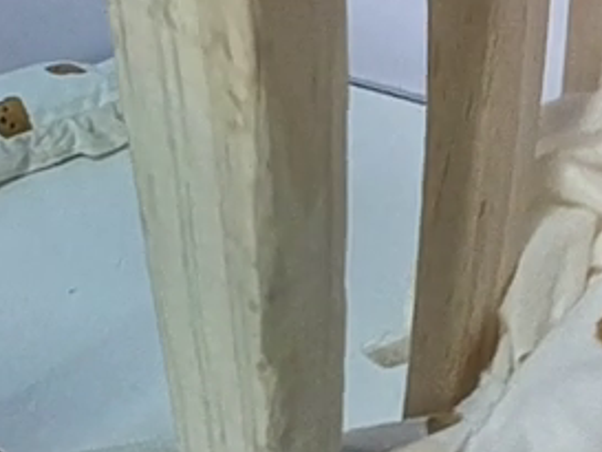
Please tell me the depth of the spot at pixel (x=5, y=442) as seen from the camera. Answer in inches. 14.1 inches.
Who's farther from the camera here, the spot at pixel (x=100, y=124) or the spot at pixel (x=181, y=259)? The spot at pixel (x=100, y=124).
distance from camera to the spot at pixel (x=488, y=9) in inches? 5.4 inches.
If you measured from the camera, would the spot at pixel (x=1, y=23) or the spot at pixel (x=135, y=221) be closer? The spot at pixel (x=135, y=221).
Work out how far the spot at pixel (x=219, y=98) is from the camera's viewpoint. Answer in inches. 3.2 inches.
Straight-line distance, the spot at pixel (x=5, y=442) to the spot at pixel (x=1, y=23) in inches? 20.9 inches.
